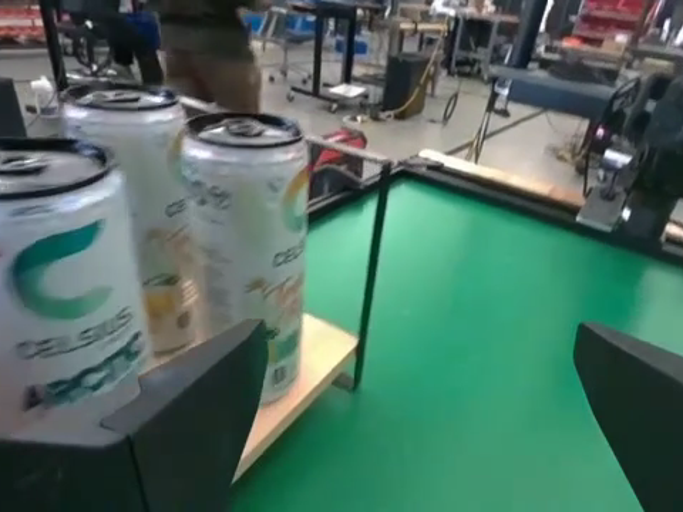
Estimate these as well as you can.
required lateral move for the silver-topped can at (24, 201):
Left
vertical aim offset for the silver-topped can at (24, 201), gripper frame:
0.027 m up
fingertip plane to the silver-topped can at (24, 201):
0.033 m
